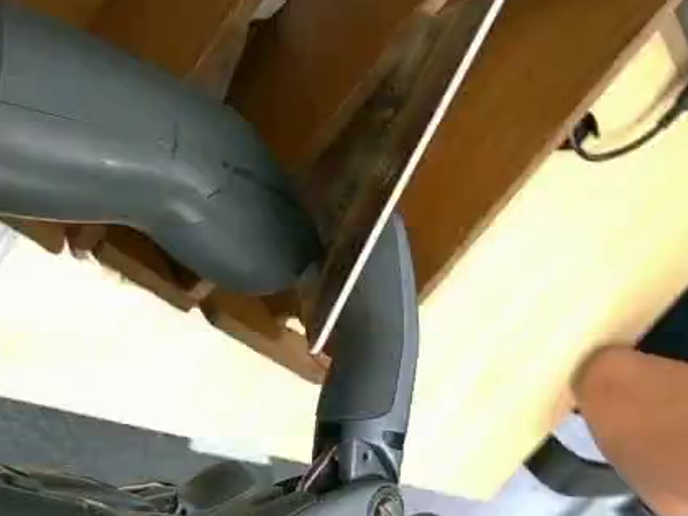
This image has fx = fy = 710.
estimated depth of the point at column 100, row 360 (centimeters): 28.5
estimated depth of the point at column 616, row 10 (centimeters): 14.7
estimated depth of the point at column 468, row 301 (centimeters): 39.6
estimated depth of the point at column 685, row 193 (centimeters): 45.9
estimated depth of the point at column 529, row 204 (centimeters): 37.3
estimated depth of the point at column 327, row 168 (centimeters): 14.0
